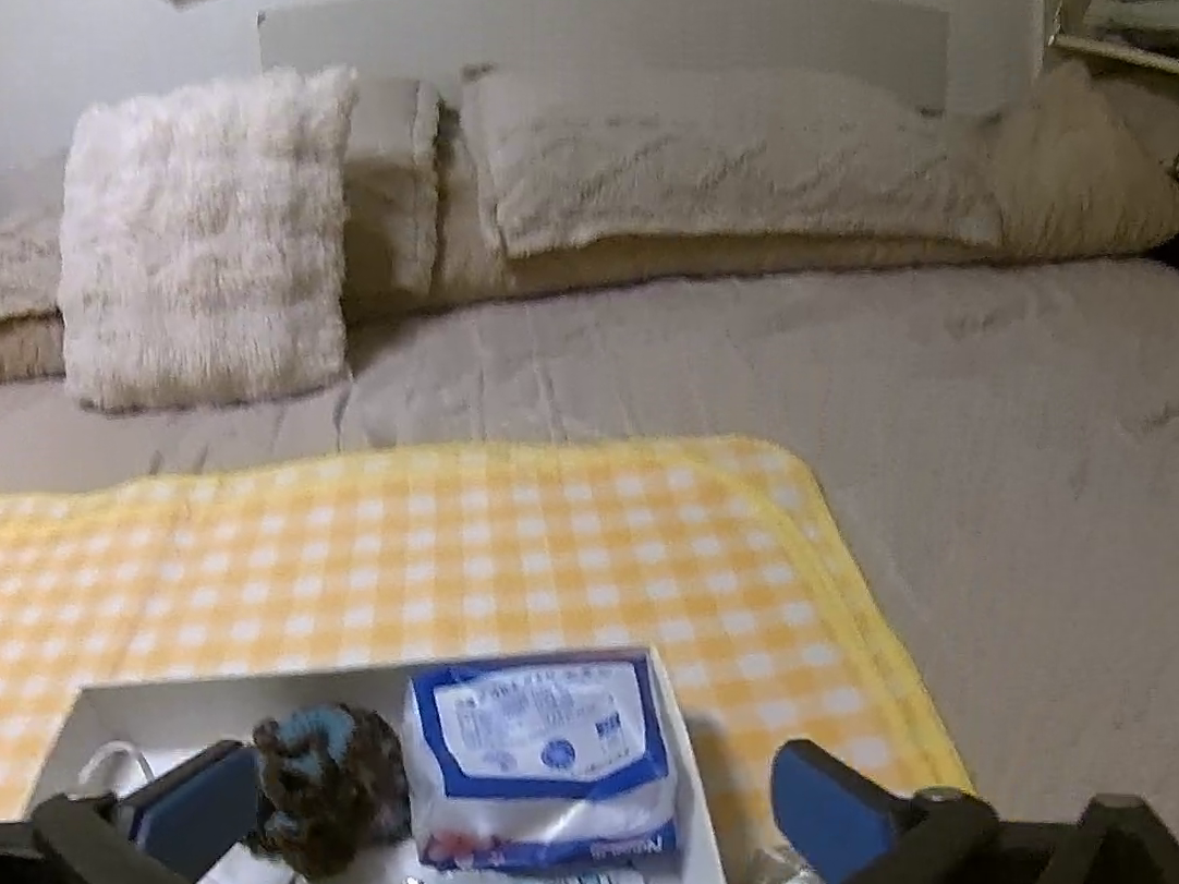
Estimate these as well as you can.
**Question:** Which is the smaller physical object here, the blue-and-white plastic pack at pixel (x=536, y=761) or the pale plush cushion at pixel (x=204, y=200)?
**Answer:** the blue-and-white plastic pack

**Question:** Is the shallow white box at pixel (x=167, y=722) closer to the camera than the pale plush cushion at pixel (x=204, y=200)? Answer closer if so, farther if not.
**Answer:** closer

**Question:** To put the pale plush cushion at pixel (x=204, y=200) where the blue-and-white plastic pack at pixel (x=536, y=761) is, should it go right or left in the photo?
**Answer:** right

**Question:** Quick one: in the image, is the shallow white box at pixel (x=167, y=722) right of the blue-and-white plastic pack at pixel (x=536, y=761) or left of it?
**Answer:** left

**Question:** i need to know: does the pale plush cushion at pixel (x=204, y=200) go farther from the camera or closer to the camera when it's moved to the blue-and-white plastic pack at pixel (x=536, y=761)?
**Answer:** closer

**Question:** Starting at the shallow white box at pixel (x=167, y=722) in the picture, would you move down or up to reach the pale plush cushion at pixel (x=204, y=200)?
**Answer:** up

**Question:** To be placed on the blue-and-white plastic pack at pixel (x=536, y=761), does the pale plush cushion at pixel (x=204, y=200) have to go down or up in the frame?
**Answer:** down

